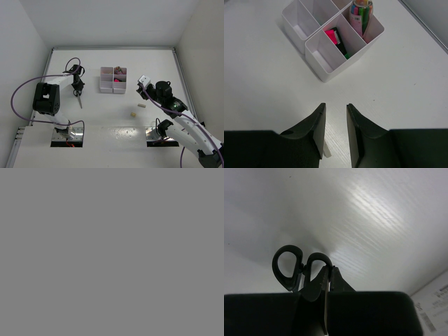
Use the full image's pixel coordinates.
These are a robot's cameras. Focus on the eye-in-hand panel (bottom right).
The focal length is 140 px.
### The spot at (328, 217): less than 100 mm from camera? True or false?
False

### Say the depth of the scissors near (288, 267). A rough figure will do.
Estimated at 17 cm.

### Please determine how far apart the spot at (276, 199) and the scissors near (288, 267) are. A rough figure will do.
Straight line: 8 cm.

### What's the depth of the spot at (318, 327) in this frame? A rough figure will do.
Close to 6 cm.

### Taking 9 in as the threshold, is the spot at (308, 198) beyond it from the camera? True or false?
False

